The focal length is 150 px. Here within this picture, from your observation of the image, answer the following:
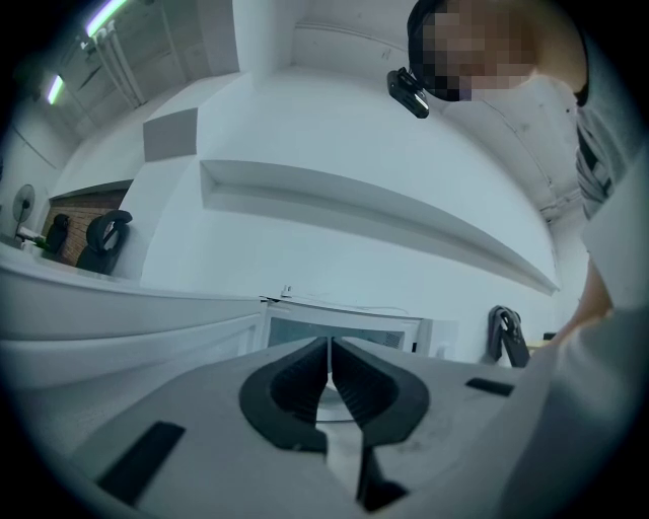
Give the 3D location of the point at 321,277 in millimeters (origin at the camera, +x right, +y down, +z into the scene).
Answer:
(-18, 70, 596)

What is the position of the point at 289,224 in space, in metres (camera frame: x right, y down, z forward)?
(-0.157, -0.149, 0.628)

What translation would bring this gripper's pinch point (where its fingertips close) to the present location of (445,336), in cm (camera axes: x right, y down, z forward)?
(25.5, 11.6, 15.7)

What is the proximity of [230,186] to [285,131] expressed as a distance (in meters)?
0.366

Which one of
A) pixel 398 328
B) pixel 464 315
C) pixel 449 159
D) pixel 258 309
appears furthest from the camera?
pixel 449 159

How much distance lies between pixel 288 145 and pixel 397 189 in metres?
0.482

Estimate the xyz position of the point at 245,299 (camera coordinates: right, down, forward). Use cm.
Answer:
(-9.4, 4.7, 16.3)

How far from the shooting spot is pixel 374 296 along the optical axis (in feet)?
1.997

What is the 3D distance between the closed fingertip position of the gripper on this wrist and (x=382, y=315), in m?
0.219

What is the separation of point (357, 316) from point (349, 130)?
829 millimetres

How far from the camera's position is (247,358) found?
68mm

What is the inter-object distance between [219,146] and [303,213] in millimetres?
496

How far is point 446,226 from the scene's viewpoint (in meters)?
0.688

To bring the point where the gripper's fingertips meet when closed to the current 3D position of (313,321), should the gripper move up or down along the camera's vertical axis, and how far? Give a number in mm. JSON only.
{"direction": "down", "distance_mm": 59}

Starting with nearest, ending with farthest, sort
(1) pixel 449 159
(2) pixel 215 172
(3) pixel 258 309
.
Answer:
(3) pixel 258 309 < (2) pixel 215 172 < (1) pixel 449 159

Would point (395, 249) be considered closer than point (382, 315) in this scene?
No

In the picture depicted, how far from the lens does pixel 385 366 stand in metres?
0.061

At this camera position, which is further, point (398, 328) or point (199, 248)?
point (199, 248)

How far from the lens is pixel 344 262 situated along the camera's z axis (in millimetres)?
625

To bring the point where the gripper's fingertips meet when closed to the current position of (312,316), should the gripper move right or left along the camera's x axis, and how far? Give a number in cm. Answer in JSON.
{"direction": "left", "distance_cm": 3.3}

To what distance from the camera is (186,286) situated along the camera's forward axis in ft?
1.631

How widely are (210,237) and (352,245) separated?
618 millimetres

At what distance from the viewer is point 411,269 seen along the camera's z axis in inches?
26.21

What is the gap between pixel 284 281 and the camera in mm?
571

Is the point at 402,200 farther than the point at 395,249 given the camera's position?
No

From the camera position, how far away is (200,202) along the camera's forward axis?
1.817 ft

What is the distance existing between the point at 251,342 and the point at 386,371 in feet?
0.686
